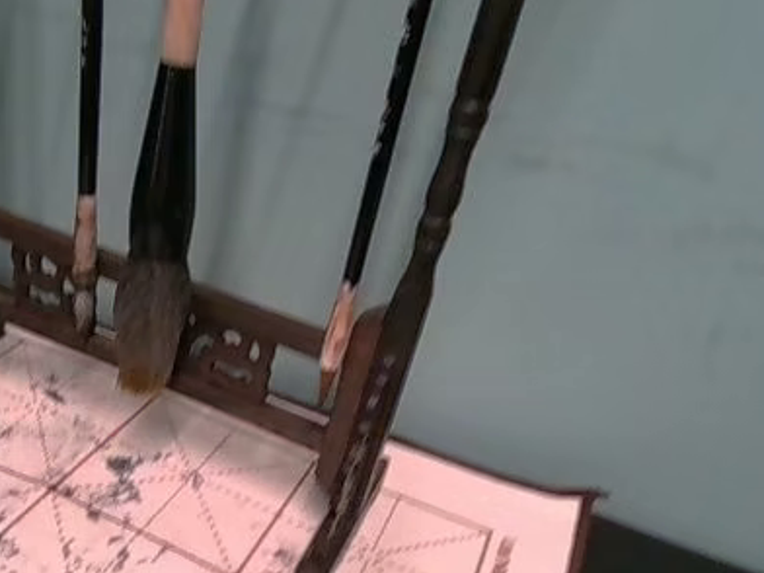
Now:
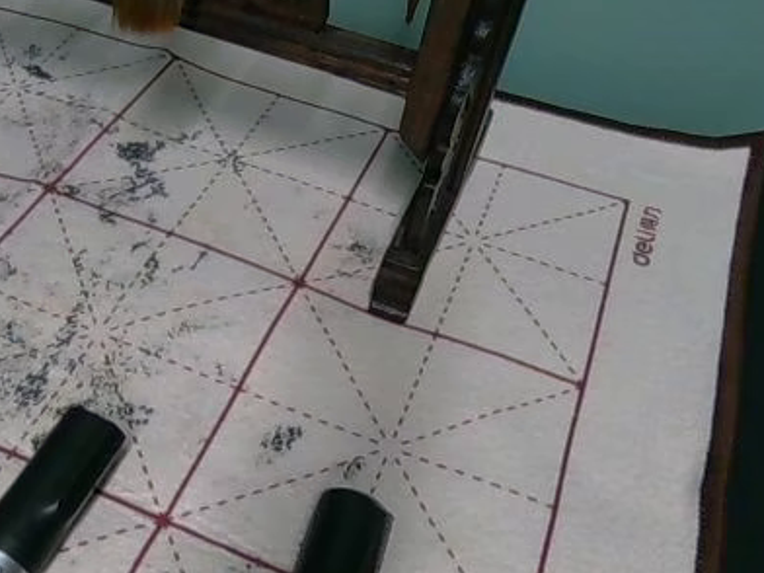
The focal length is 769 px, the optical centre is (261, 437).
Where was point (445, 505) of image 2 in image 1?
out of view
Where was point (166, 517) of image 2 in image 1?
out of view
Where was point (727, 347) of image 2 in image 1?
out of view
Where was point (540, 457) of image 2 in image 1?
out of view
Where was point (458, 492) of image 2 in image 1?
out of view
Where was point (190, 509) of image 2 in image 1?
out of view
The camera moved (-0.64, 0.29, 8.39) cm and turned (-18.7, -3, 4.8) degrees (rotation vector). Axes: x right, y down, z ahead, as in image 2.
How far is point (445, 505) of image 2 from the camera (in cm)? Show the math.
Match in image 1: out of view, so can't triangulate
Depth ≈ 21.6 cm
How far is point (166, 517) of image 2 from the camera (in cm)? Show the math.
Match in image 1: out of view, so can't triangulate
Depth ≈ 21.1 cm
